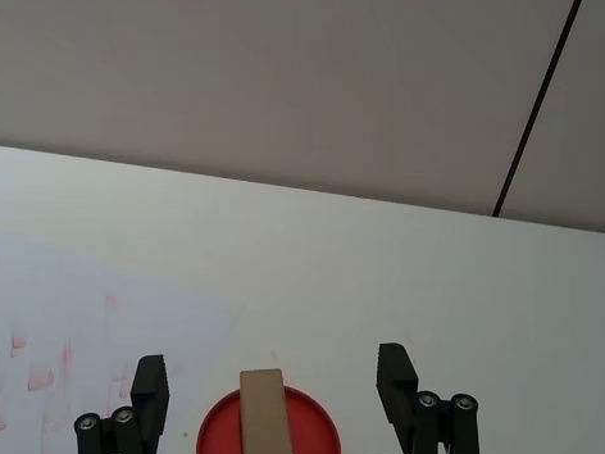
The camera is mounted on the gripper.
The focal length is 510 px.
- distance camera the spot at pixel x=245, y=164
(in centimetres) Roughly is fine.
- 40 cm
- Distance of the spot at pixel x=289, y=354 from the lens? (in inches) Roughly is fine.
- 11 in
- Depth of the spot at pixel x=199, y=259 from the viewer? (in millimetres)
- 321 mm
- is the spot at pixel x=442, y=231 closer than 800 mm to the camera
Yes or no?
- yes
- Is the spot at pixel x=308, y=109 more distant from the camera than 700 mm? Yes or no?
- no
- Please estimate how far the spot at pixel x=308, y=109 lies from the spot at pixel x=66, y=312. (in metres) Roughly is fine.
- 0.21 m
